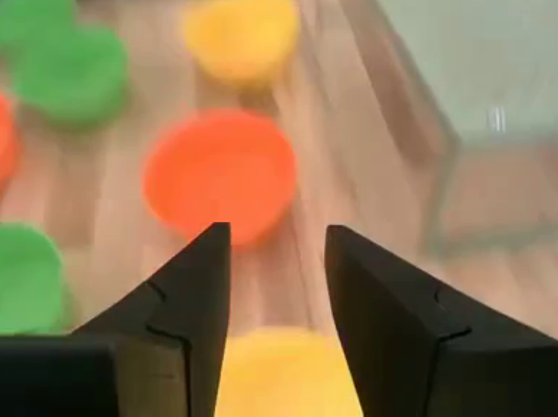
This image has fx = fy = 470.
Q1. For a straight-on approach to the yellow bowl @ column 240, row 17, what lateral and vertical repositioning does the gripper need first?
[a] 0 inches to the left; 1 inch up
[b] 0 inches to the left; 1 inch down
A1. [a] 0 inches to the left; 1 inch up

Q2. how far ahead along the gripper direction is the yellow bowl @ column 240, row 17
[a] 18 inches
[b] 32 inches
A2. [a] 18 inches

